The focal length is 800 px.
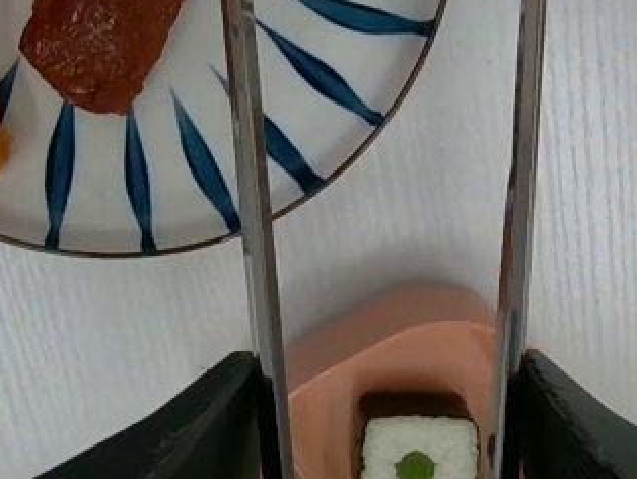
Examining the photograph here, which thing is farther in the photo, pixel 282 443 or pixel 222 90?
pixel 222 90

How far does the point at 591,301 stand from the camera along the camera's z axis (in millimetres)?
283

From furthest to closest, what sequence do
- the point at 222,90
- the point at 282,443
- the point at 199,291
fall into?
the point at 199,291 → the point at 222,90 → the point at 282,443

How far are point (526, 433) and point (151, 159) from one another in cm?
15.8

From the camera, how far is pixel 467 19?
25.3 centimetres

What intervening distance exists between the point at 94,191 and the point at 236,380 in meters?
0.14

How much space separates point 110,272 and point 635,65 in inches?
7.43

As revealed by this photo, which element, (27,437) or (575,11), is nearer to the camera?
(575,11)

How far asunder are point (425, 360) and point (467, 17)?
0.12m

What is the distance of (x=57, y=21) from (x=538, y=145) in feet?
0.51

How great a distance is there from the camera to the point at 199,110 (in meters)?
0.25

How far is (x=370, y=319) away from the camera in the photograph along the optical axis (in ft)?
0.85

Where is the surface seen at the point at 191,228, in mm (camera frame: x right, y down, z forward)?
(-40, -3, 255)

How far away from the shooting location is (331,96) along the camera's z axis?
0.816ft

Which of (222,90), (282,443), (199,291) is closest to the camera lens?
(282,443)

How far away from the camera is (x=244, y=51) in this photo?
24.3cm

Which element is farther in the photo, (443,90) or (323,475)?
(323,475)

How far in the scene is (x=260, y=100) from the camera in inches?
9.80

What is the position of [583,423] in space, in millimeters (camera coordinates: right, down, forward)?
(36, 25, 105)

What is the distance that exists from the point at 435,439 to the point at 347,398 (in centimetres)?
3.5

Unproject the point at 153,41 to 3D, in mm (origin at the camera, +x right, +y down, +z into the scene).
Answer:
(-46, -56, 231)

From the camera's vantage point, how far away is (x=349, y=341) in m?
0.25

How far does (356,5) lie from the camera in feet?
0.80
